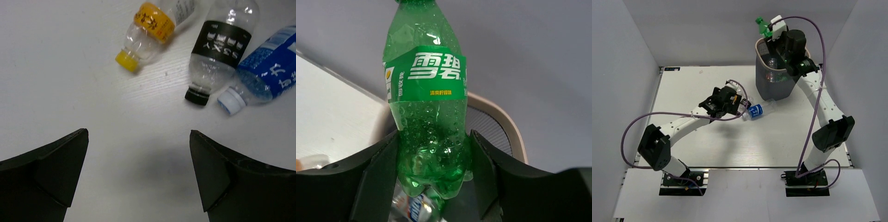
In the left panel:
what's the real distance pixel [154, 23] to the table seen at [69, 69]
(in millimeters) Answer: 170
what's the real distance pixel [103, 86] to pixel [69, 31]
(in millimeters) Answer: 116
what's the real distance pixel [252, 10] to pixel [85, 44]
(in millimeters) Answer: 246
what's the real distance pixel [76, 20] to pixel [86, 23]
(in millimeters) Answer: 21
depth of the table seen at [69, 69]
(in millimeters) Answer: 314
What is the depth value of pixel [76, 20], in millimeters? Answer: 310
Find the distance between pixel [154, 23] and the camera. (in millimeters) Answer: 230
